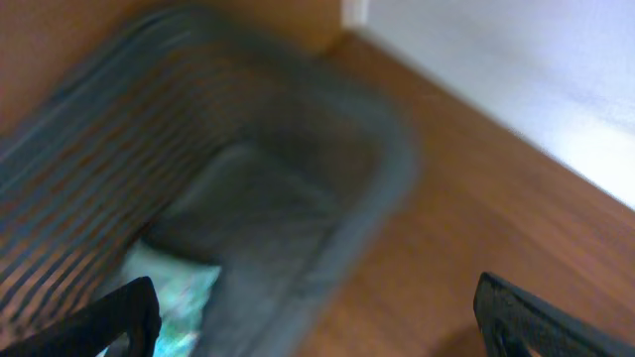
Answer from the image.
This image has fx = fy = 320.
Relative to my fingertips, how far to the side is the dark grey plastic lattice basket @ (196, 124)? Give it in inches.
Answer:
6.8 to the left
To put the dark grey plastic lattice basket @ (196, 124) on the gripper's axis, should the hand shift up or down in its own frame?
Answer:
down
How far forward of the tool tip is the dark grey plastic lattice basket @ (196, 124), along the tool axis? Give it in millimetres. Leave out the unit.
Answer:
369
